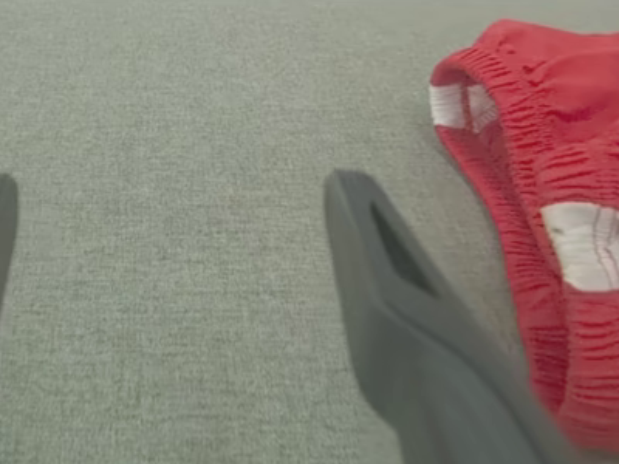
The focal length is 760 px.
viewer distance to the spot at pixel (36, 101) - 325 mm
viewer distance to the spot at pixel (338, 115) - 341 mm
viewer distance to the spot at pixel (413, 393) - 85 mm
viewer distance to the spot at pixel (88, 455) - 206 mm
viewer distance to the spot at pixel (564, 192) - 233 mm
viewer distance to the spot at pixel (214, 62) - 374 mm
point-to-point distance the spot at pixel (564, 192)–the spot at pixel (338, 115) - 130 mm
